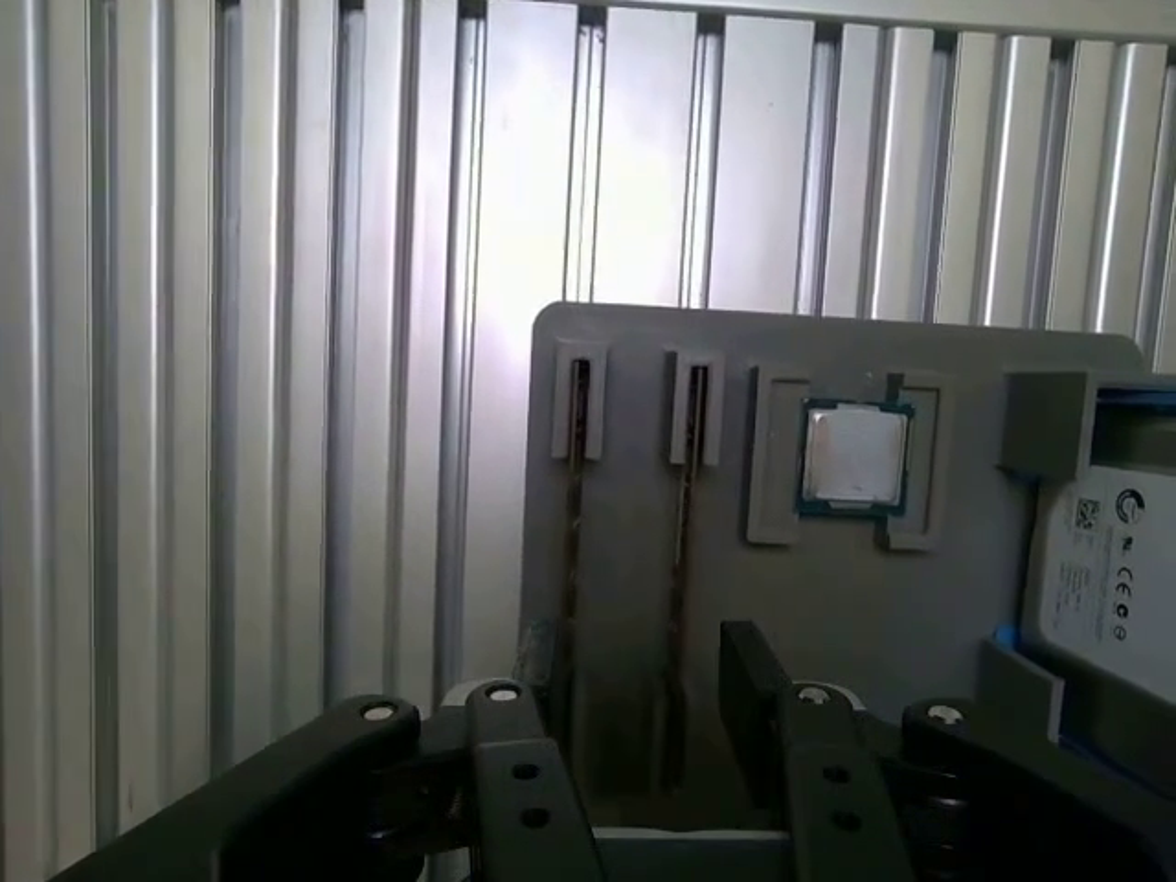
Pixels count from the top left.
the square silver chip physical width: 32 millimeters
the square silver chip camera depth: 229 millimeters
